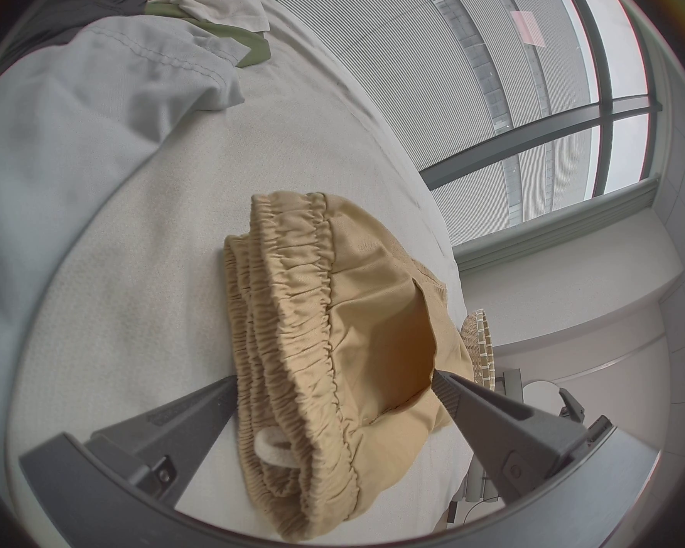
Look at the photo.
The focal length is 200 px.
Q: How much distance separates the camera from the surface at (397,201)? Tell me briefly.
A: Around 364 mm.
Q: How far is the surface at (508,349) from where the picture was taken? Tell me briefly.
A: About 1477 mm from the camera.
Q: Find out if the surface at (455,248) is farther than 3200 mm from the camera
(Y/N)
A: N
